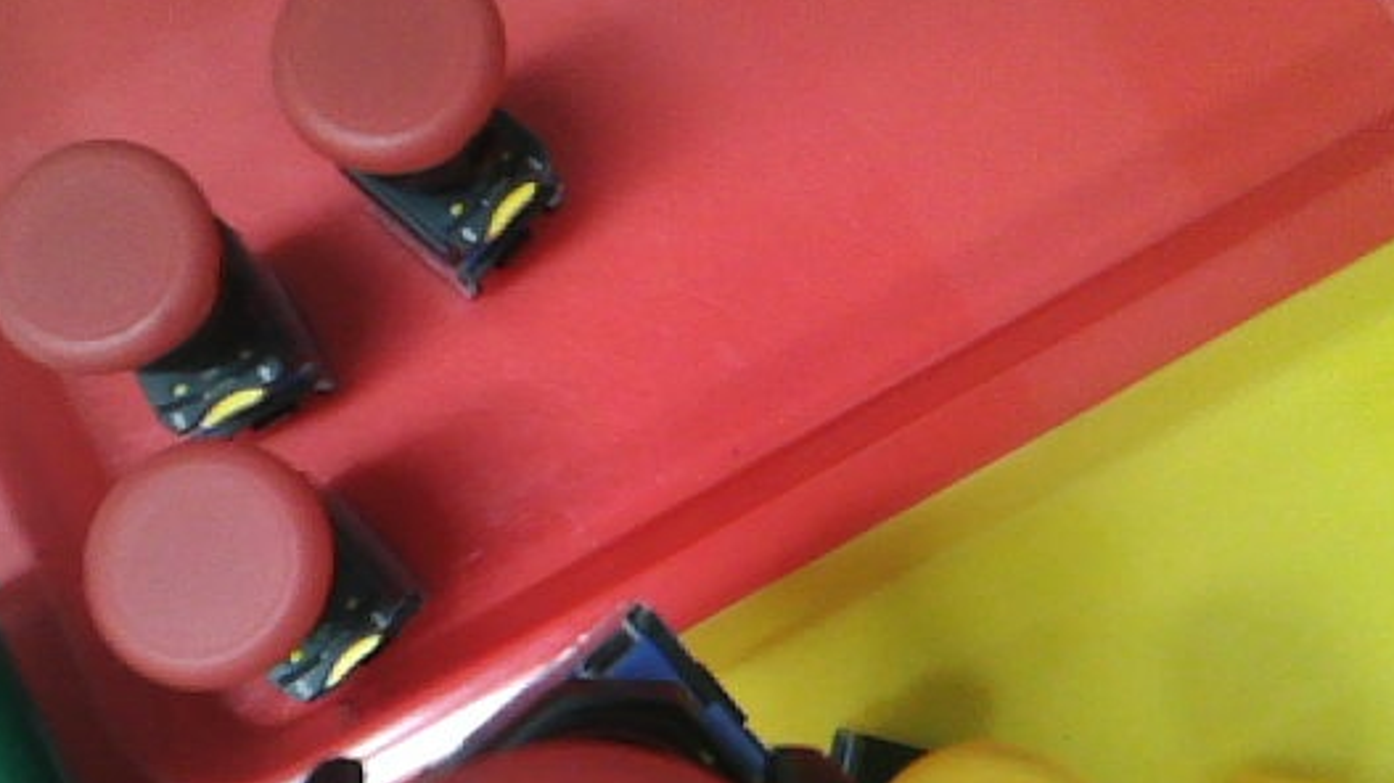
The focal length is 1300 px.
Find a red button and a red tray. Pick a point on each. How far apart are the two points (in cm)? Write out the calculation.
Red button: at (392, 41), depth ≈ 21.3 cm
Red tray: at (921, 167), depth ≈ 27.7 cm
Difference in the image plane ≈ 10.4 cm
Depth difference = 27.7 − 21.3 = 6.4 cm
Straight-line distance = √(difference in the image plane² + depth difference²) = √(10.4² + 6.4²) = 12.2 cm
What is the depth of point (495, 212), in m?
0.245
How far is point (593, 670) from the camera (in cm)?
12.7
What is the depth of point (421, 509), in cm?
27.5
